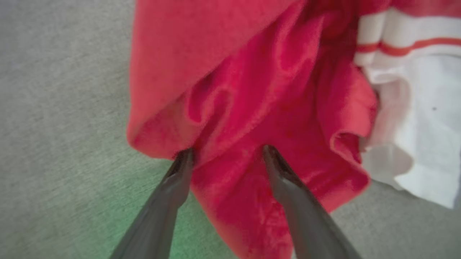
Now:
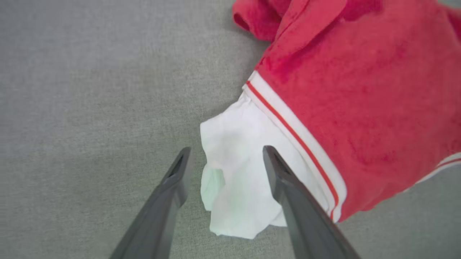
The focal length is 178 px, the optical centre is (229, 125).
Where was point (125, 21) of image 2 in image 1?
out of view
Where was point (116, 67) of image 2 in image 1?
out of view
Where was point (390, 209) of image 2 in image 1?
[353, 243]
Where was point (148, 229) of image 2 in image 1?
on the gripper
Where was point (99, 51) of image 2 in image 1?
out of view
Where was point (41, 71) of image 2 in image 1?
out of view
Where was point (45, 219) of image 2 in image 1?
out of view
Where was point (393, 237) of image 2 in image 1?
out of view
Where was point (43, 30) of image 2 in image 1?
out of view
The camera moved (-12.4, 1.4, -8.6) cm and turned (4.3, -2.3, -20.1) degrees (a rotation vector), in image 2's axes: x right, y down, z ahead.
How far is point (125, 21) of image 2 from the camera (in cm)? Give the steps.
Match in image 1: out of view, so can't triangulate
Depth ≈ 19.6 cm
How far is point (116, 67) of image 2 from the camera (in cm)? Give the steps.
Match in image 1: out of view, so can't triangulate
Depth ≈ 18.1 cm
